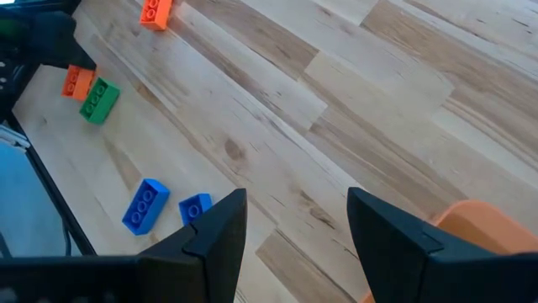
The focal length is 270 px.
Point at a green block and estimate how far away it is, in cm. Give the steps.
Position in the image: (103, 95)
Edge pixels: (88, 121), (110, 82)
Apparent size = √((110 - 88)² + (121 - 82)²) = 45 px
Actual size ≈ 6.7 cm
Depth = focal length · actual size / apparent size = 270 · 6.7 / 45 = 40.2 cm
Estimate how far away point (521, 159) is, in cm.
22.9
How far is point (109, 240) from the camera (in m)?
0.379
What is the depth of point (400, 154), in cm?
26.3
